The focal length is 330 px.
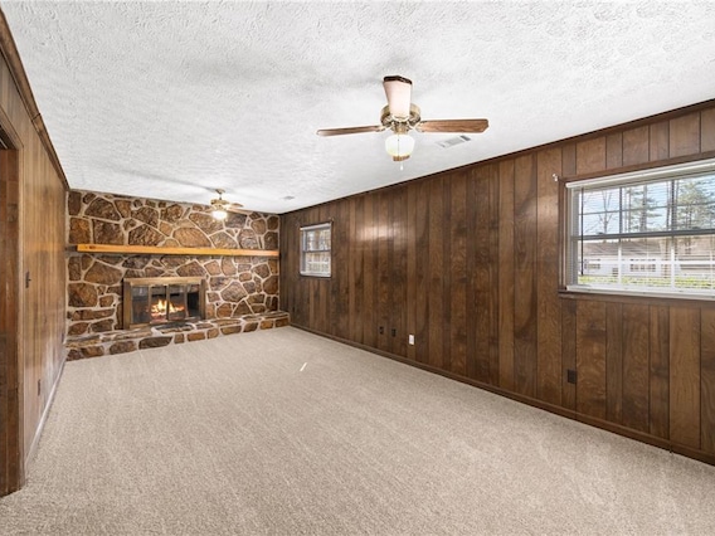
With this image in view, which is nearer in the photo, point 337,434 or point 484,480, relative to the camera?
point 484,480

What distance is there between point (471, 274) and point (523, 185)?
3.40 feet

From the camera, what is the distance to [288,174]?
12.9ft

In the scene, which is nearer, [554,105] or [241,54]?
[241,54]

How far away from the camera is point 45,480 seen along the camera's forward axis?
2.07 meters

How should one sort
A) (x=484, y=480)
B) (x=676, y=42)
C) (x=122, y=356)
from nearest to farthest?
(x=676, y=42), (x=484, y=480), (x=122, y=356)

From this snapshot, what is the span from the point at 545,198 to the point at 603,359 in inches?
56.9

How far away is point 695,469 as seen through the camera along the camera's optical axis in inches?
80.6

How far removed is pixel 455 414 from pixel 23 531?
276 centimetres

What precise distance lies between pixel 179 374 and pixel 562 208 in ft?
14.4

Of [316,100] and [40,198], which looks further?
[40,198]

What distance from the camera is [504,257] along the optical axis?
326cm

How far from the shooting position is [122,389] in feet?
11.4

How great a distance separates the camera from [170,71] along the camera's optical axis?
6.20 ft

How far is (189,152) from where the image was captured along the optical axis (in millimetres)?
3265

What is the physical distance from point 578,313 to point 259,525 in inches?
109

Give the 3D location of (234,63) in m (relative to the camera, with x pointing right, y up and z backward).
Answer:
(-0.65, 1.10, -1.80)

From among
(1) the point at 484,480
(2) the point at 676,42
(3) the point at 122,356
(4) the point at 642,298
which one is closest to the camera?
(2) the point at 676,42

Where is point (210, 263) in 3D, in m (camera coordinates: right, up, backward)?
(-2.69, 0.08, -6.24)

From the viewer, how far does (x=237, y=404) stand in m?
3.10

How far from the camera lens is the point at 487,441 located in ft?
7.98

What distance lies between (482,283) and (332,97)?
2.36 m

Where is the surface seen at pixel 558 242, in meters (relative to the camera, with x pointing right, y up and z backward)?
(1.79, 0.23, -2.85)
